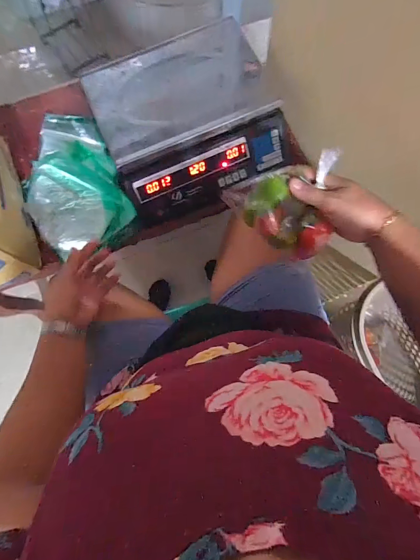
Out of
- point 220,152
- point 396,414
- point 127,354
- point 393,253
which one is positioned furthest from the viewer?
point 220,152

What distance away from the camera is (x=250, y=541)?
0.481ft

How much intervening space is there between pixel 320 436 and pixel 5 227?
0.572 metres

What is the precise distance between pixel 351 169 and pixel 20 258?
67.5 cm

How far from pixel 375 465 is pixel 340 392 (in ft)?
0.169

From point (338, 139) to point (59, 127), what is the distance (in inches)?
24.05

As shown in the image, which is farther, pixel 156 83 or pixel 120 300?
pixel 156 83

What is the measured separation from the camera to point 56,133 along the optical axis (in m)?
0.675

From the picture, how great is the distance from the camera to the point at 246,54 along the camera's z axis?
0.639m

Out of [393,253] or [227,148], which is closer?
[393,253]

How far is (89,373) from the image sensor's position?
433mm

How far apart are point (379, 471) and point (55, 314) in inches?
15.95

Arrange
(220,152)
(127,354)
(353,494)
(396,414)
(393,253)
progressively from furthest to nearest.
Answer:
(220,152)
(127,354)
(393,253)
(396,414)
(353,494)

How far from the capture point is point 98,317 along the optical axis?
0.473 m

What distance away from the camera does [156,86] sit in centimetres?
60.9

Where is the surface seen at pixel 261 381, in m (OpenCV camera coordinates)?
(0.038, 0.076, 0.222)

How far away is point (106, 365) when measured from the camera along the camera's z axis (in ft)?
1.481

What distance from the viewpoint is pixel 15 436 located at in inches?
13.53

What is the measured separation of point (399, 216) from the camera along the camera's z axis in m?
0.337

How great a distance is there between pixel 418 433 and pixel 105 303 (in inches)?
17.23

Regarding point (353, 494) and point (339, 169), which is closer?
point (353, 494)

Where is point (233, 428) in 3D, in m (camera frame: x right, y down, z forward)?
(0.015, 0.098, 0.197)

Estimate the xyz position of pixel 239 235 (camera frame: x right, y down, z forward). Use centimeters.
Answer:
(5.4, -8.2, 55.2)
